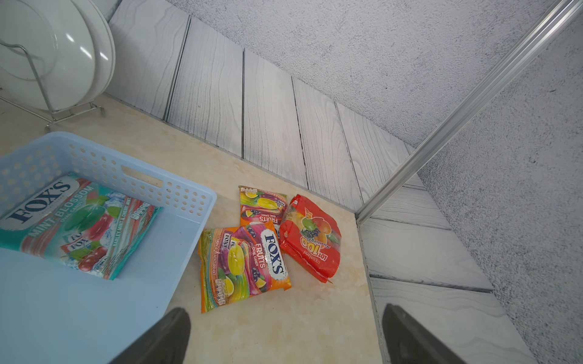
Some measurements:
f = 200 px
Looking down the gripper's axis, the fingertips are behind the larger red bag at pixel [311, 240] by 0.28 meters.
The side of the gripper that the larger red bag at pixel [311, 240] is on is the right.
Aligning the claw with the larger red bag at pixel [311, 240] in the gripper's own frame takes 0.05 meters to the right and 0.18 meters down.
